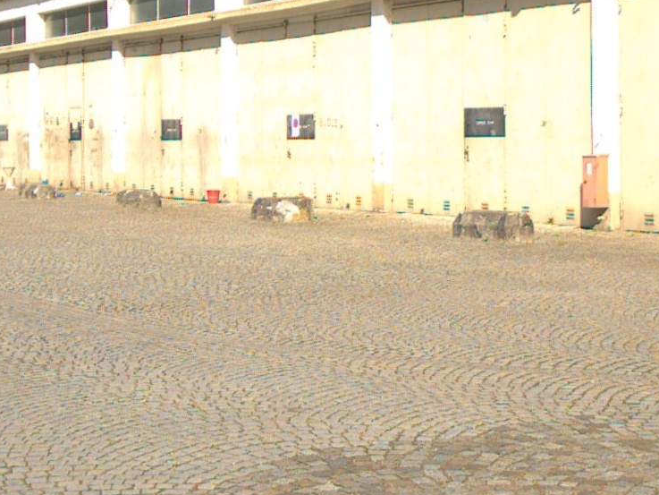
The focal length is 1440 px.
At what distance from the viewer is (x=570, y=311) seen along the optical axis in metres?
12.9

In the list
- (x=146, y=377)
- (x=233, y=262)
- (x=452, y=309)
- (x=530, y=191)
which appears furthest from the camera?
(x=530, y=191)

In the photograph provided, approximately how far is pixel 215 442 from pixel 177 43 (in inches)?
1065

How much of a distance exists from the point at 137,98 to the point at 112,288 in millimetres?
20668

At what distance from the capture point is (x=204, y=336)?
11.9 meters

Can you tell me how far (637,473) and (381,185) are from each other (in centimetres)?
1978

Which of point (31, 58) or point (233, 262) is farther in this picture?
point (31, 58)

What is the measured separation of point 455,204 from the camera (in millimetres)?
24744

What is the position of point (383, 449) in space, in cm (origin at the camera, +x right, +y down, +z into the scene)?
(27, 97, 743)

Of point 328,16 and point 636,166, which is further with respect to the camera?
point 328,16

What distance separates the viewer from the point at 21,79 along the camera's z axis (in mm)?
42679

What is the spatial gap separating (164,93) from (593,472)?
93.3 feet

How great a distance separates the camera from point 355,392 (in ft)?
29.4

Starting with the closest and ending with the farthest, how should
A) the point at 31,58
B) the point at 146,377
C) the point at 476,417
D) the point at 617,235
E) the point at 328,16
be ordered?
the point at 476,417 → the point at 146,377 → the point at 617,235 → the point at 328,16 → the point at 31,58

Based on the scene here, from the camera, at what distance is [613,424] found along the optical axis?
7975 millimetres

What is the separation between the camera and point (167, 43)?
1345 inches

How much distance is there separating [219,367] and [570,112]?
13179 millimetres

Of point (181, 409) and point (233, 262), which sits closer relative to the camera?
point (181, 409)

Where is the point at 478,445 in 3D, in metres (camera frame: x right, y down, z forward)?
(0.76, 0.96, 7.45)

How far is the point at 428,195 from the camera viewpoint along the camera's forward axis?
2541 centimetres

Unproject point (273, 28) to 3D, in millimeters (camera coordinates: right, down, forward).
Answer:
(-1170, -4328, 29823)

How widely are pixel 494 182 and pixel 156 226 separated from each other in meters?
5.76

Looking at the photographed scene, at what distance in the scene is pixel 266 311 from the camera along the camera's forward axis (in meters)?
13.3
